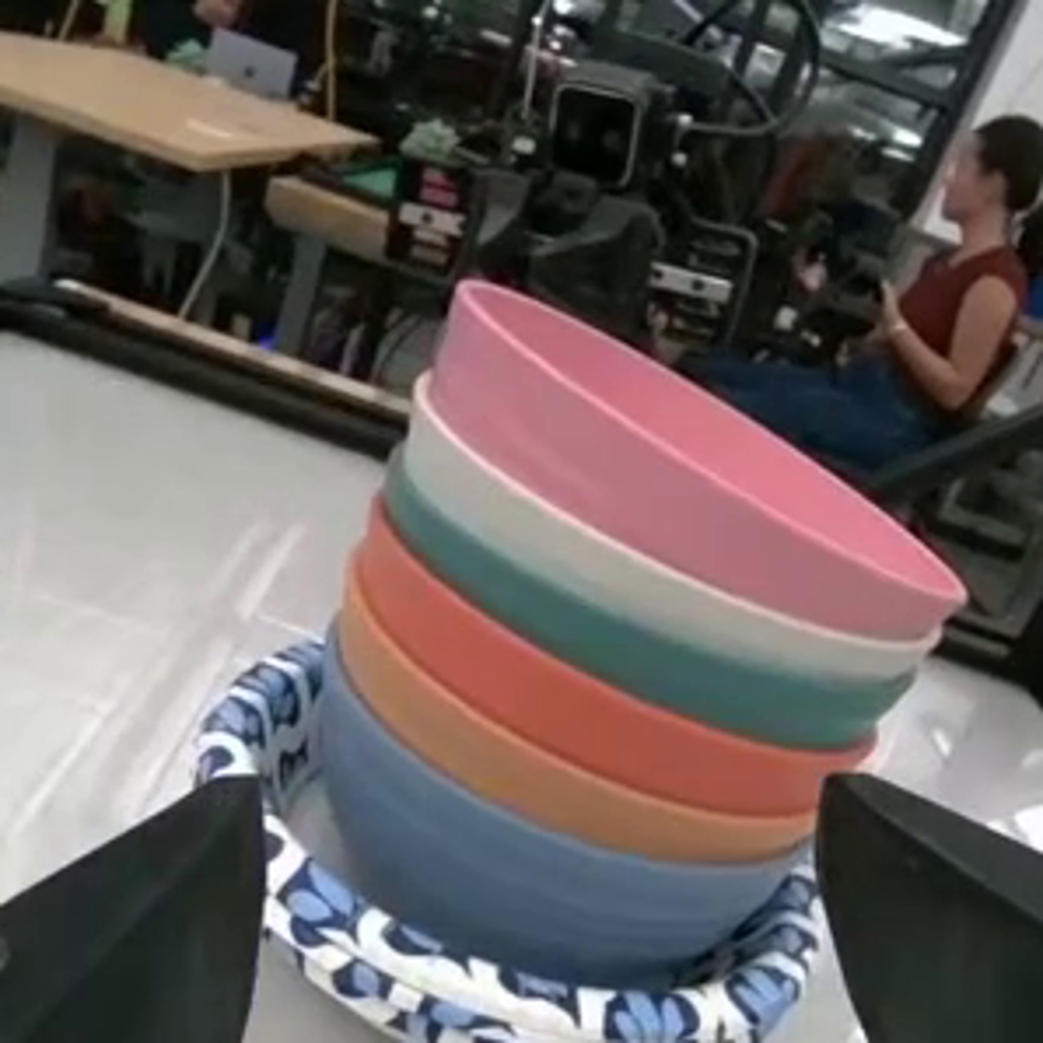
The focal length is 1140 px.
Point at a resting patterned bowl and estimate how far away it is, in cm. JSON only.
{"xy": [491, 1020], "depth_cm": 25.8}
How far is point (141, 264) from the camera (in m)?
2.726
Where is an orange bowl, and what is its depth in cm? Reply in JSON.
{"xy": [477, 750], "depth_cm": 27.1}
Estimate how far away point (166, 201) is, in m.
2.665
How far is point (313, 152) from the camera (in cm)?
270.1
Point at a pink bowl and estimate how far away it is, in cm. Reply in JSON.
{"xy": [624, 446], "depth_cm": 23.7}
